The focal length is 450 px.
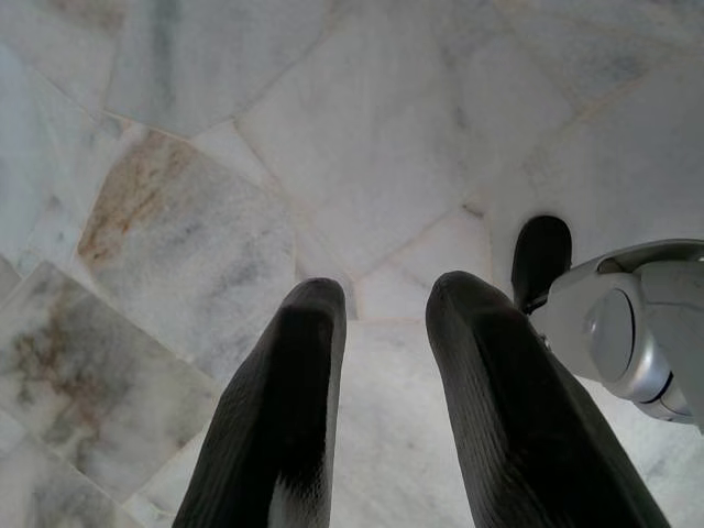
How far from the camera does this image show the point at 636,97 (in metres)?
0.59

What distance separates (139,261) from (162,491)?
0.41 m

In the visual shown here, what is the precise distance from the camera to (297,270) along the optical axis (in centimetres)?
69.6

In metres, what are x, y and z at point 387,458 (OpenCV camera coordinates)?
(0.049, 0.303, 0.695)

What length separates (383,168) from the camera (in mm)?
655

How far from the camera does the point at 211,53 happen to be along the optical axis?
27.17 inches

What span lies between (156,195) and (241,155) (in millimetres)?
165

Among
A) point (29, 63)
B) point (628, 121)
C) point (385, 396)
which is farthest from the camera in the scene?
point (29, 63)

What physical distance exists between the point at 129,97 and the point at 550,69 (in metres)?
0.65

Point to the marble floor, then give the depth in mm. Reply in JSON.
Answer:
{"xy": [198, 132], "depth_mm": 708}

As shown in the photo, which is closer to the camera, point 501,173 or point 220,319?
point 501,173

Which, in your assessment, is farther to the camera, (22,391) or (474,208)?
(22,391)

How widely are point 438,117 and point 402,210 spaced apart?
140 mm

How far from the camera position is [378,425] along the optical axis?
693 millimetres

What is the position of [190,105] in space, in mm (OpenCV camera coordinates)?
(-260, -248, 706)

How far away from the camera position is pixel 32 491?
866 millimetres

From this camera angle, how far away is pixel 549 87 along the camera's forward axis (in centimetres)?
60.4

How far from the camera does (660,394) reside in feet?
0.83
